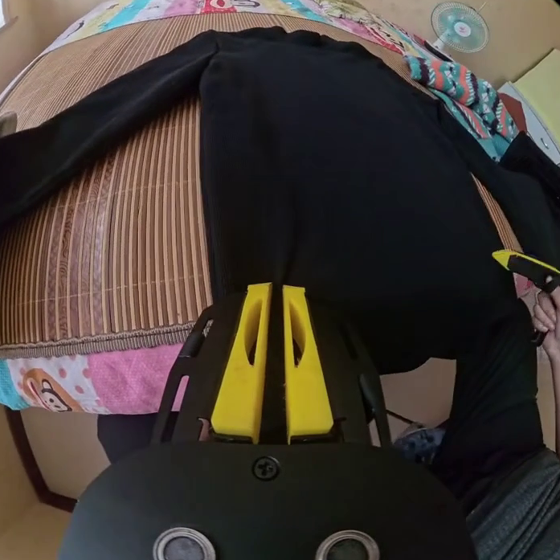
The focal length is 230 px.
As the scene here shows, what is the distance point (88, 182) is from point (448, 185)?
610mm

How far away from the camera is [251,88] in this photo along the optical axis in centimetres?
28.6

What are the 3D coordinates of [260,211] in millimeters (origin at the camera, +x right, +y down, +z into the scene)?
(-21, -76, 248)

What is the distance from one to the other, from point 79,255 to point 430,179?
0.552 m

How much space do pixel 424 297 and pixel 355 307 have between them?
0.391 feet

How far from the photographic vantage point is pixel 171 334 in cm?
20.6

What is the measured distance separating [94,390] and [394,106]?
2.322 ft

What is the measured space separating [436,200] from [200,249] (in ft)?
1.286

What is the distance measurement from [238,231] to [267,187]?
0.227ft

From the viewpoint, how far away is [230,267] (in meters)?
0.224

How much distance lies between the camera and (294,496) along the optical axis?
0.124 feet

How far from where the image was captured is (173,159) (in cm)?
25.7

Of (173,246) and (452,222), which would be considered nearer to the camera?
(173,246)

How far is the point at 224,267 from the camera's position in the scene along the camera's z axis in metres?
0.224

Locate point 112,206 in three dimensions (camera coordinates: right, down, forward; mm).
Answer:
(-201, -91, 223)

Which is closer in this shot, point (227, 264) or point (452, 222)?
point (227, 264)

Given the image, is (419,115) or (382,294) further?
(419,115)

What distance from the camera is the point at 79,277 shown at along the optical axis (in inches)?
7.70

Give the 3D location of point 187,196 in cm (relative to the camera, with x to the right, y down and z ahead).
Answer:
(-10.9, -10.0, 24.8)

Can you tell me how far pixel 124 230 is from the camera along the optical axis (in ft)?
0.719

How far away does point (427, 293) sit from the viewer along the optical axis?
0.929ft
